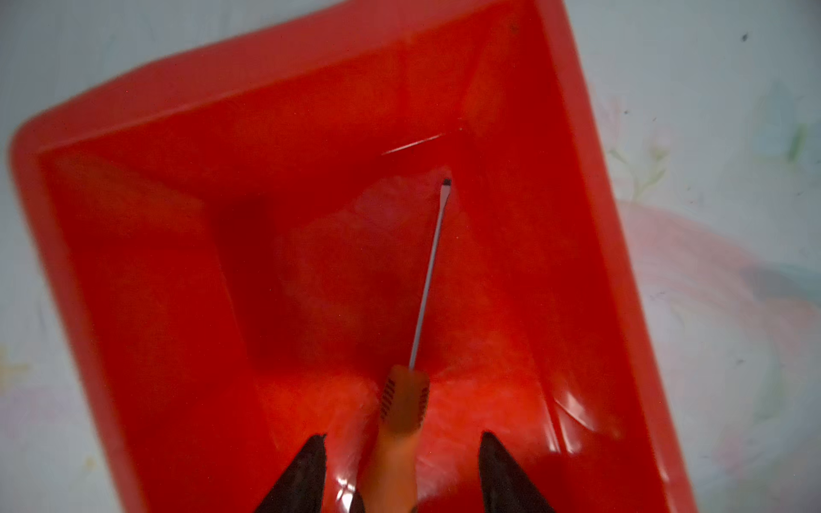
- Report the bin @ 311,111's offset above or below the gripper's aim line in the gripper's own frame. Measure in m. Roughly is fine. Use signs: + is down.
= -0.09
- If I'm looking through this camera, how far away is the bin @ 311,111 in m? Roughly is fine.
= 0.09
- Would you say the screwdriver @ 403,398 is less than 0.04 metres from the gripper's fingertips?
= yes
